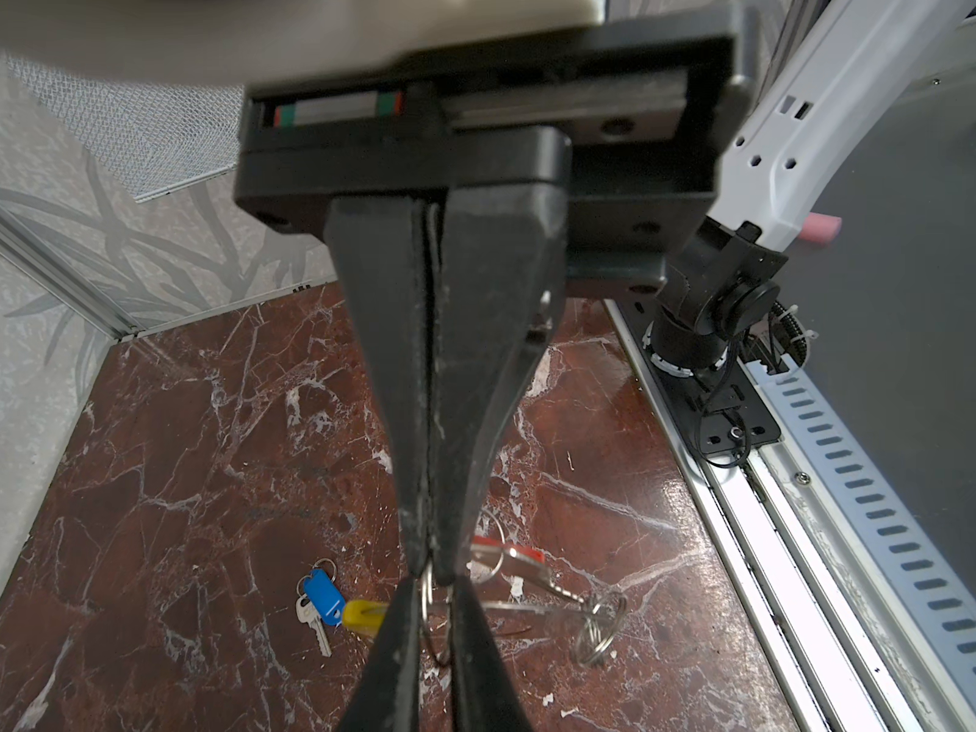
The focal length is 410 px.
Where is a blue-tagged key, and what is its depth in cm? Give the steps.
Location: (321, 590)
Edge pixels: (310, 575), (340, 621)
Apparent span = sqrt((340 - 310)^2 + (621 - 575)^2) = 55 px
True span: about 4.5 cm
Distance = focal length * true span / apparent span = 410 * 4.5 / 55 = 33.5 cm
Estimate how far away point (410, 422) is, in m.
0.086
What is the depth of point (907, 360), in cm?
35.0
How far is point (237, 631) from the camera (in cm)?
36.6
